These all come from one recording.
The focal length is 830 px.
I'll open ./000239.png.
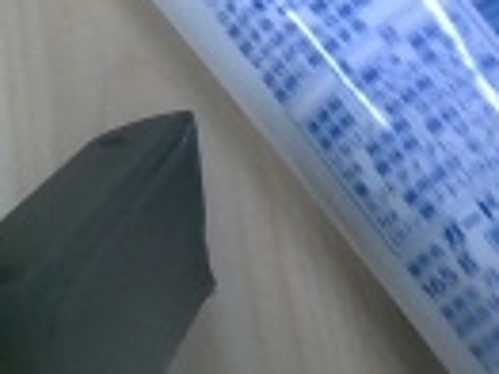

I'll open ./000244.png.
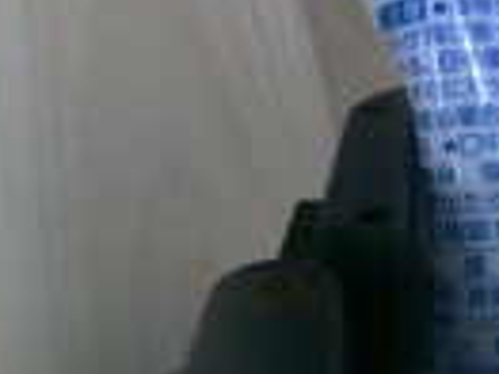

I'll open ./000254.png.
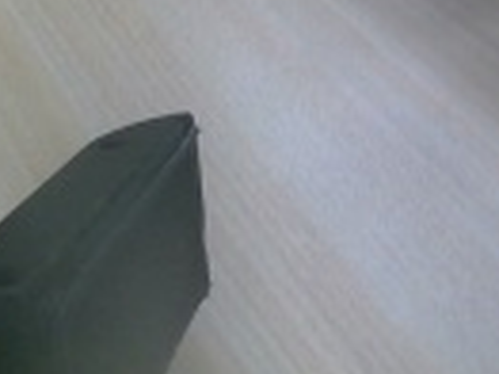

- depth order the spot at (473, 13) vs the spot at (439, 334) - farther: The spot at (473, 13).
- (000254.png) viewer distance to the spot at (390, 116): 17.2 cm.
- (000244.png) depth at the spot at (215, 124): 12.5 cm.
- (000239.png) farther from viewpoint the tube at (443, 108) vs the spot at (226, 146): The spot at (226, 146).
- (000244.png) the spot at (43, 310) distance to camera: 13.4 cm.
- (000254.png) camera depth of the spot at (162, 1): 20.1 cm.
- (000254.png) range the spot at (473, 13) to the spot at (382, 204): 5.0 cm.
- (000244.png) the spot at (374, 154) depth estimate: 8.7 cm.
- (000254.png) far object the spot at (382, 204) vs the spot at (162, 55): The spot at (162, 55).
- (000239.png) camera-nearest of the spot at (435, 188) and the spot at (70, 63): The spot at (435, 188).
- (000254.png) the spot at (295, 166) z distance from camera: 17.2 cm.
